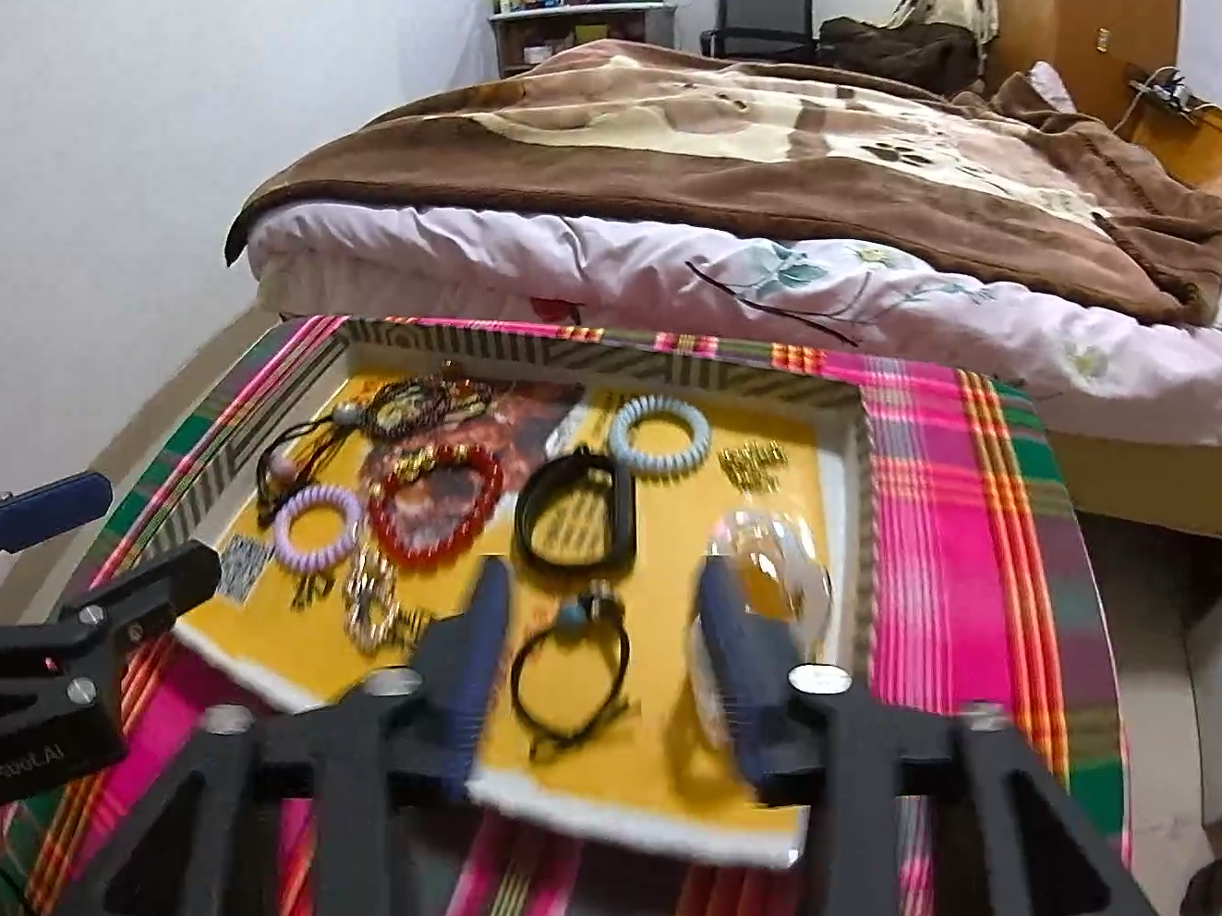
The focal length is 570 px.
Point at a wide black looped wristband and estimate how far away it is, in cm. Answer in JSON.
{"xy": [570, 471], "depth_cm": 27.0}
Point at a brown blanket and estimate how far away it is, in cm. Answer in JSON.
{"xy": [1027, 192], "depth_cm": 78.2}
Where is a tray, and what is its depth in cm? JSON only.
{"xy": [652, 788], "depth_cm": 17.4}
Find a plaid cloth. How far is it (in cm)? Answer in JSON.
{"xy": [986, 592], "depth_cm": 21.6}
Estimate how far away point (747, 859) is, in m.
0.129
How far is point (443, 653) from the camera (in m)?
0.088
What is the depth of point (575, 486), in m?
0.278
